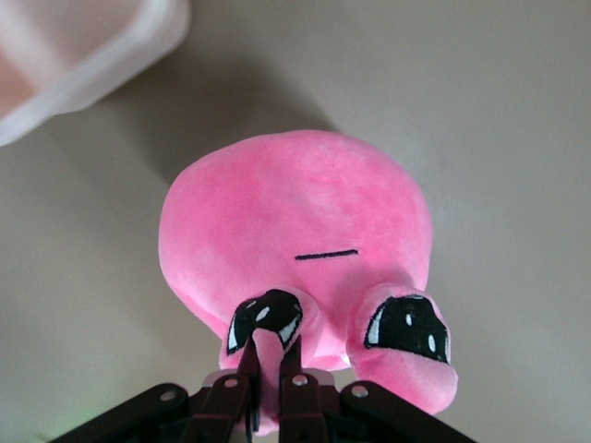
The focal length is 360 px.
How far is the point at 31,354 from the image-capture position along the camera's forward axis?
493 mm

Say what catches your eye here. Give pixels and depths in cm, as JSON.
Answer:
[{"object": "pink toy", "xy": [295, 240], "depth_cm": 20.6}, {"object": "table", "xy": [499, 121], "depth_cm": 38.5}]

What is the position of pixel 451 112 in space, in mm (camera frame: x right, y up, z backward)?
(165, 120, -383)

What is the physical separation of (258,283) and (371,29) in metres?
0.297

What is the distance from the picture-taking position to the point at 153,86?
1.243 feet

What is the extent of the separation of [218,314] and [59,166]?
0.324 m

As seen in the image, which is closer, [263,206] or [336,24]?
[263,206]

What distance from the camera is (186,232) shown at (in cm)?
23.3

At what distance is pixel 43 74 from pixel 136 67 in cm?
12.2

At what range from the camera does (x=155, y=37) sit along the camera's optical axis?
0.871ft

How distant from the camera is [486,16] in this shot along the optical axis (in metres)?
0.354

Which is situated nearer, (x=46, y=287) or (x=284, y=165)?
(x=284, y=165)

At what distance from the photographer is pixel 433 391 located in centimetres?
14.8

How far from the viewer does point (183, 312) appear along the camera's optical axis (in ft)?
1.532

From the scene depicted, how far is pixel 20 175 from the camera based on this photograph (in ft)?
1.352

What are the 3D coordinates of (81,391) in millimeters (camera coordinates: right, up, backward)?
(-313, -245, -513)

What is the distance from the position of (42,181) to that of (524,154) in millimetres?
553

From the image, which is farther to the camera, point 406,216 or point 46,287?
point 46,287
